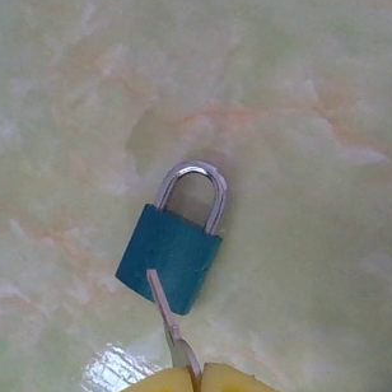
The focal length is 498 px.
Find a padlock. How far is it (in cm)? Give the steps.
Location: (173, 256)
Endpoints: (139, 215), (218, 249)
Apparent size = √((218 - 139)² + (249 - 215)²) = 86 px
Real size ≈ 2.5 cm
Distance = focal length · real size / apparent size = 498 · 2.5 / 86 = 14.5 cm
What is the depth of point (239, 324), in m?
0.14
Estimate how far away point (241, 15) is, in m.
0.15
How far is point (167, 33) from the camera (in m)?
0.16
